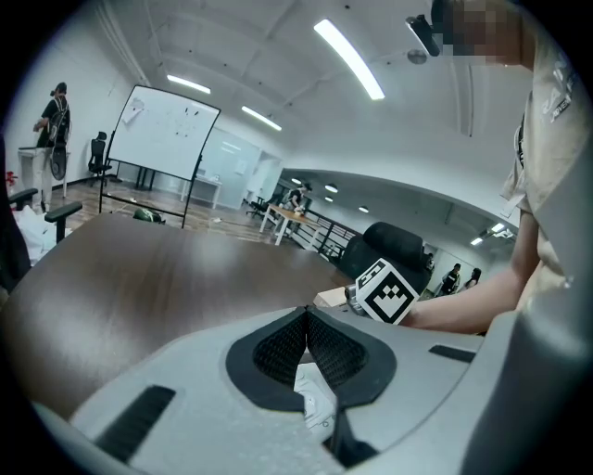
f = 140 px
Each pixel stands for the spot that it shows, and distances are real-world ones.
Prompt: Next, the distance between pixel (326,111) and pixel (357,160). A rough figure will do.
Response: ~174 centimeters.

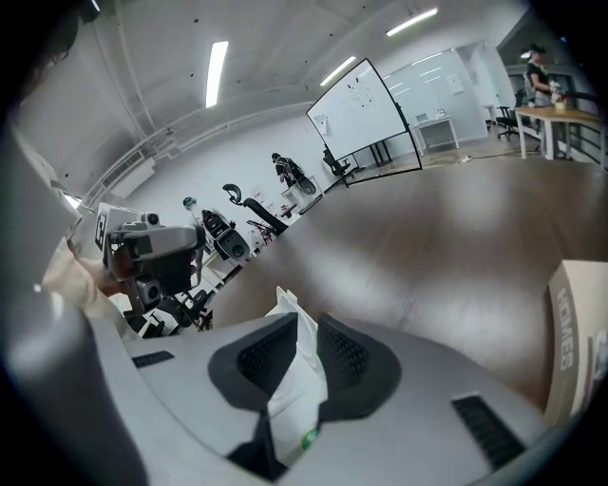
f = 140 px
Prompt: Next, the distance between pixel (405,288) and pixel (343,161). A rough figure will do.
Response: ~480 centimeters.

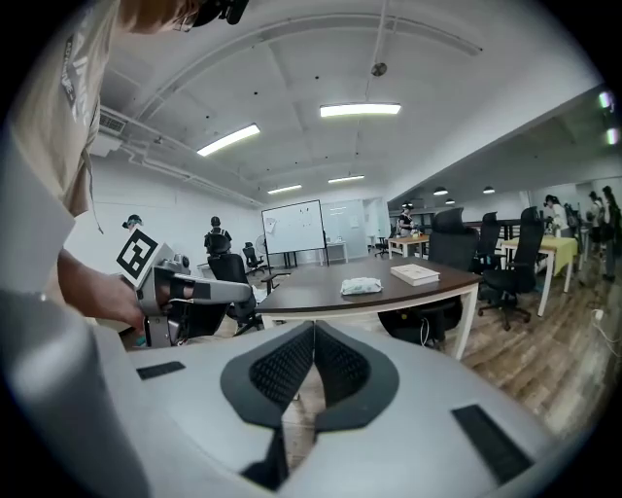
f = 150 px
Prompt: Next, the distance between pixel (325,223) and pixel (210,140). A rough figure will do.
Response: ~444 centimeters.

